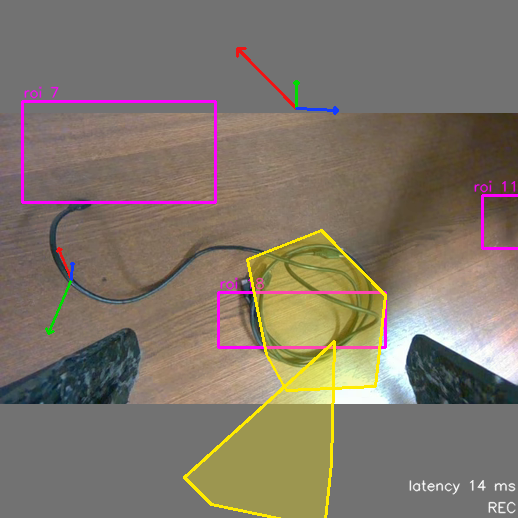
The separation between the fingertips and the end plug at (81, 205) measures 38 cm.
